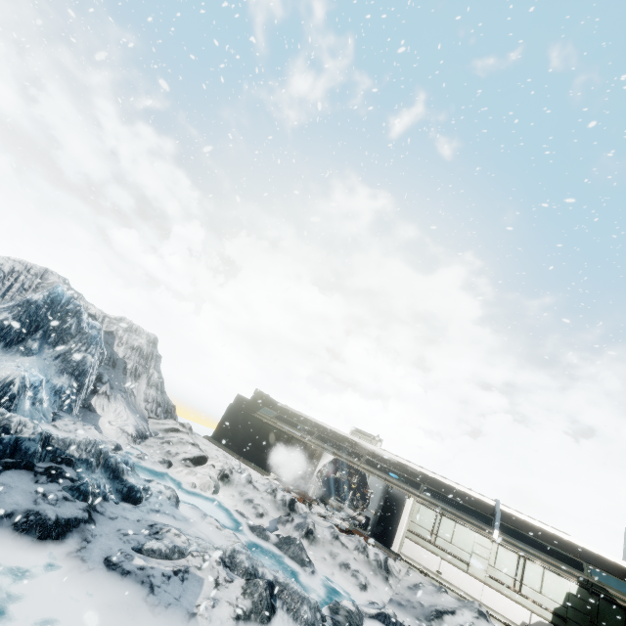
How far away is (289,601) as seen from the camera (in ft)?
26.5

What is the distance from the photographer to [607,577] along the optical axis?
1355 cm

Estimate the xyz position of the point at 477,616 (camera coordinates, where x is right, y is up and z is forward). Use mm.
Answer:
(6187, -11401, 11750)

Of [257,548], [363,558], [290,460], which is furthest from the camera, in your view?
[290,460]

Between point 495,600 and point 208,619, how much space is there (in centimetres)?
1413

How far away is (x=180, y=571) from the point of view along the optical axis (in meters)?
6.93

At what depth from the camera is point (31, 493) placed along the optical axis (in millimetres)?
6785

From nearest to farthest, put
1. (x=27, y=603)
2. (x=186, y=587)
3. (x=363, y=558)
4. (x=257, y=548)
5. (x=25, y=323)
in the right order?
(x=27, y=603), (x=186, y=587), (x=257, y=548), (x=363, y=558), (x=25, y=323)

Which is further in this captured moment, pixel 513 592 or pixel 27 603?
pixel 513 592

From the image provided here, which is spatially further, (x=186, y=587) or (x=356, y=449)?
(x=356, y=449)

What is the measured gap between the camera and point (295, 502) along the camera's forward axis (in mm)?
16219

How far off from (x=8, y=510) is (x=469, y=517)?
1831cm

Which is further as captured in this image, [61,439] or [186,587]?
[61,439]

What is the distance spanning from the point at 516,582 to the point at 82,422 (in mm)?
20877

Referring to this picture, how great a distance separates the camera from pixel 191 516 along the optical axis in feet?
35.3

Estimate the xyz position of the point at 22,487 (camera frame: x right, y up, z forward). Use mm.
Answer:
(-6352, -3824, 6855)

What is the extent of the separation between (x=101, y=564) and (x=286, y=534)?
9055mm

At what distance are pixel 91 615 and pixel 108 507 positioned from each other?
139 inches

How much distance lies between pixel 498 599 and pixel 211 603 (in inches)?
553

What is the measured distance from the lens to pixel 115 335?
2178 cm

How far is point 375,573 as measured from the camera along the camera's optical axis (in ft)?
42.2

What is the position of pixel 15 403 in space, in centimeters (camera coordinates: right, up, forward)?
(-1065, -323, 1119)

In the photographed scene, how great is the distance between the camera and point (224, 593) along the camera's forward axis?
7016 mm
